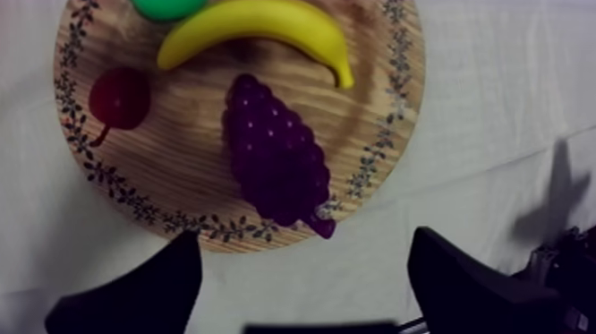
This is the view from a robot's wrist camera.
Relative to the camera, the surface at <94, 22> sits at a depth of 23.6 cm.
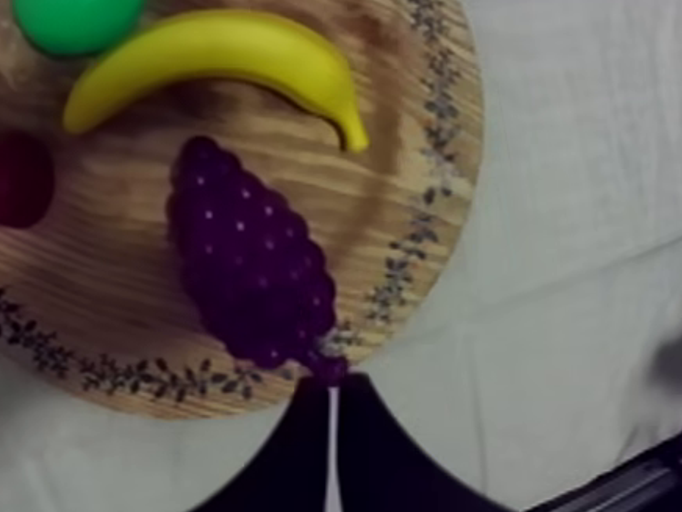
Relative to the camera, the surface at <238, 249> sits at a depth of 27.7 cm.
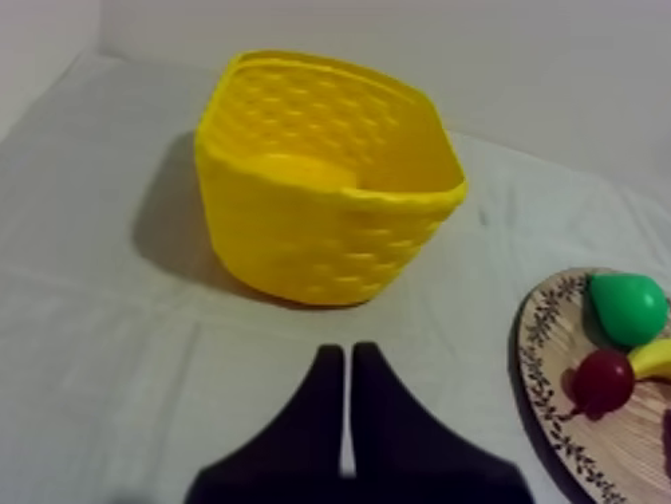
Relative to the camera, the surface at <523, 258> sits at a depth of 50.5 cm.
